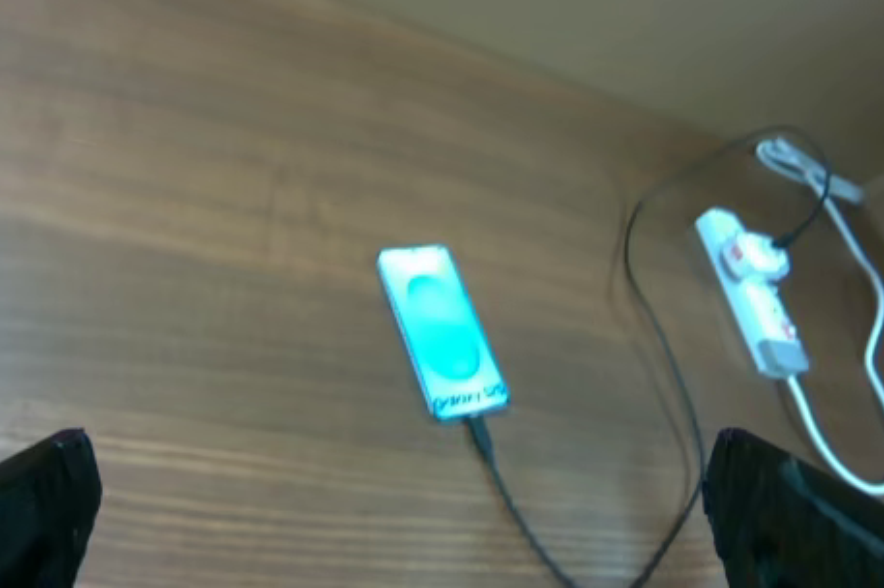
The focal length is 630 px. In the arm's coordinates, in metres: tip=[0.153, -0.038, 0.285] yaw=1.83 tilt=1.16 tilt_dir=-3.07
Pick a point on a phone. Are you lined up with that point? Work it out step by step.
Phone: pixel (465, 385)
Going straight down, the gripper lands: below the picture
Gap right in the picture ≈ 0.179 m
Gap up in the picture ≈ 0.175 m
Picture right, in the arm's axes = (cos(yaw), sin(yaw)) = (cos(1.83), sin(1.83)) = (-0.256, 0.967)
Picture up, in the arm's axes = (-sin(yaw), cos(yaw)) = (-0.967, -0.256)
Move = gap right × picture right + gap up × picture up = 0.179 × (-0.256, 0.967) + 0.175 × (-0.967, -0.256) = (-0.215, 0.128) m
Goal = tip + move = (0.153, -0.038) + (-0.215, 0.128) = (-0.062, 0.090) m
Distance to move = √((-0.215)² + 0.128²) = 0.250 m
Lined up (within 0.02 m)? 0.250 ≥ 0.02, so no
